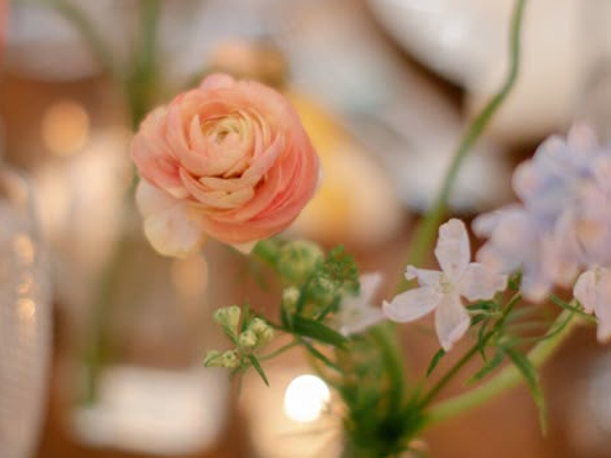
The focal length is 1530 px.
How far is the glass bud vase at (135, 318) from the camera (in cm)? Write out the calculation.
Endpoints: (118, 132), (137, 454)
Real size ≈ 16.8 cm
Size in the image = sqrt((137 - 118)^2 + (454 - 132)^2) = 323 px
Depth = focal length * real size / size in the image = 1530 * 16.8 / 323 = 79.6 cm
